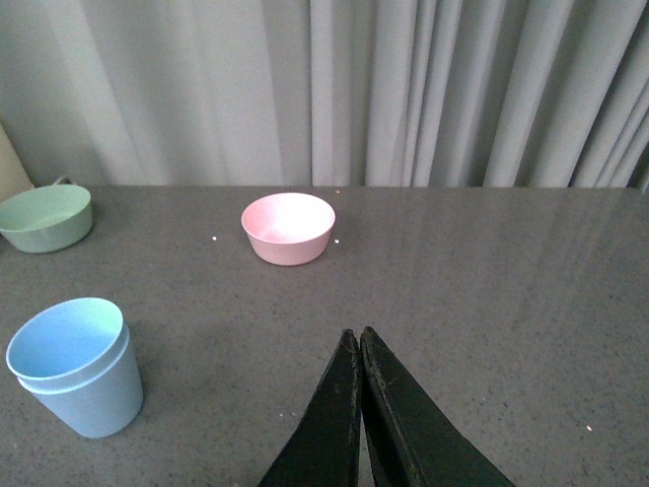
How far does the mint-green bowl at column 51, row 227 lie from the point of view of this shot?
=> 0.51 m.
Check whether the width of the pink bowl at column 287, row 225 is under 0.2 m. Reply YES or NO.
=> YES.
Please report the distance between the lens and the pink bowl at column 287, row 225.
=> 0.57 m.
